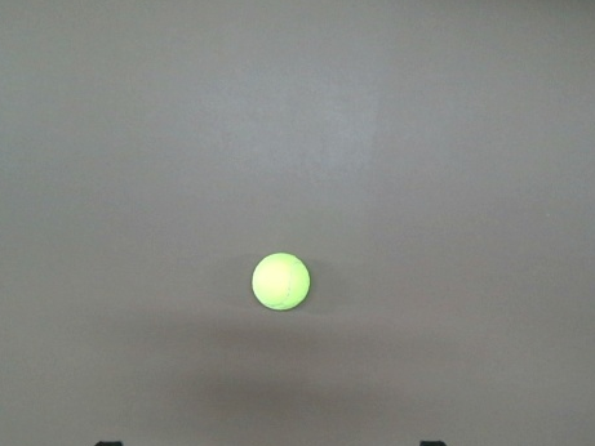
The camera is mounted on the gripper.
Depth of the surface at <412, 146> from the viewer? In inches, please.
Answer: The depth is 23.9 inches.
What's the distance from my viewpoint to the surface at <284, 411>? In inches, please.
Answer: I'd estimate 24.2 inches.
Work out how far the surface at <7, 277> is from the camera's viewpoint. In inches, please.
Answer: It's 24.4 inches away.
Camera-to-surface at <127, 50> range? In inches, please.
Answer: It's 24.0 inches away.
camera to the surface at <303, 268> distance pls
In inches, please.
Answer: 22.7 inches or so.
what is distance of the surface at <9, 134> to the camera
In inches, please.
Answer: 24.2 inches.
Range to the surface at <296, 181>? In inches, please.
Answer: It's roughly 24.0 inches from the lens.
